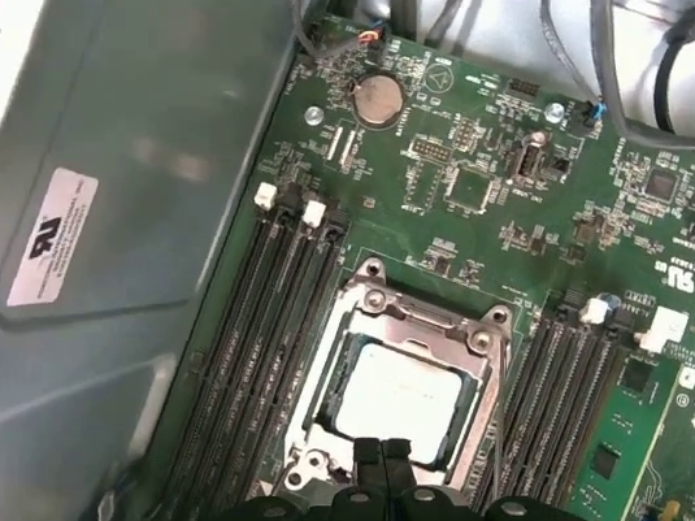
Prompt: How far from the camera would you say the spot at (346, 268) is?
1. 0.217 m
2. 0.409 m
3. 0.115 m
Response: 1.

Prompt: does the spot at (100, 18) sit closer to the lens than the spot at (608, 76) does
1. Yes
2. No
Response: 1.

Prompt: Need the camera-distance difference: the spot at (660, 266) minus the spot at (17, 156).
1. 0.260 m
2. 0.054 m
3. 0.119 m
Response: 3.

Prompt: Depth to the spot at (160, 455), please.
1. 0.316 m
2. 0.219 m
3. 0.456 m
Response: 2.

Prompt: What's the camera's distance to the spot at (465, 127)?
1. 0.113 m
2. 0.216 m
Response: 2.

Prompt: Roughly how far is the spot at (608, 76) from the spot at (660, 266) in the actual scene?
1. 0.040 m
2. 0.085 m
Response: 2.

